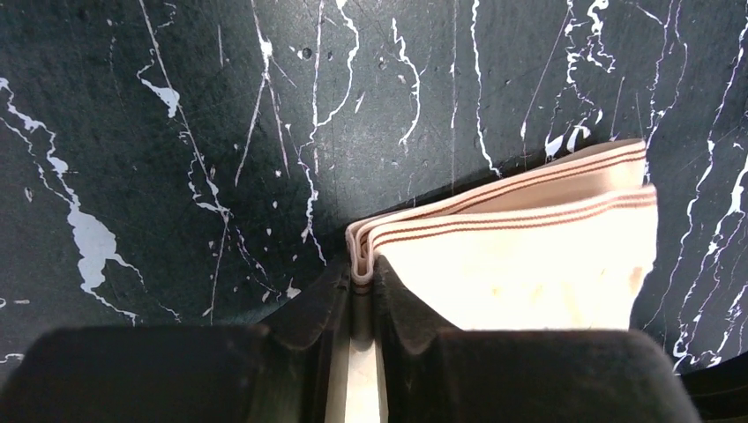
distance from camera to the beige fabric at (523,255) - 16 centimetres
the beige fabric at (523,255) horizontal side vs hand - right
